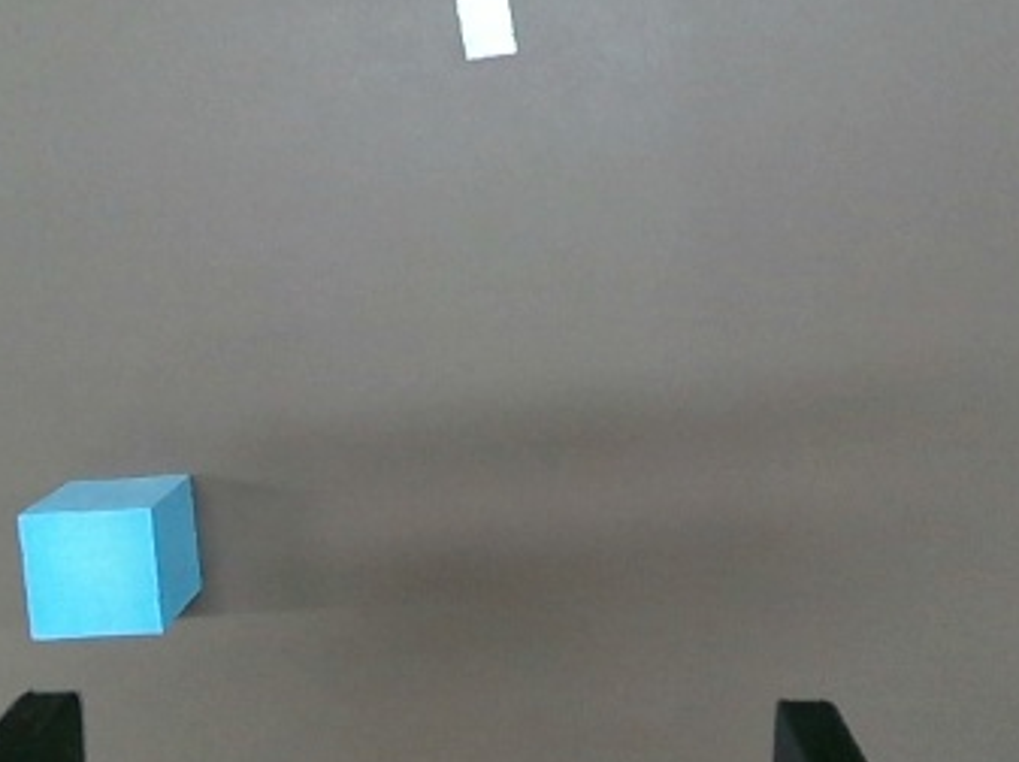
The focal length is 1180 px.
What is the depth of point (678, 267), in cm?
56.1
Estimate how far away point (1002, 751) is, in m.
0.585
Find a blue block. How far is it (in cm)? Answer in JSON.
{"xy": [113, 566], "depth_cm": 52.3}
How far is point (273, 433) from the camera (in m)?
0.579
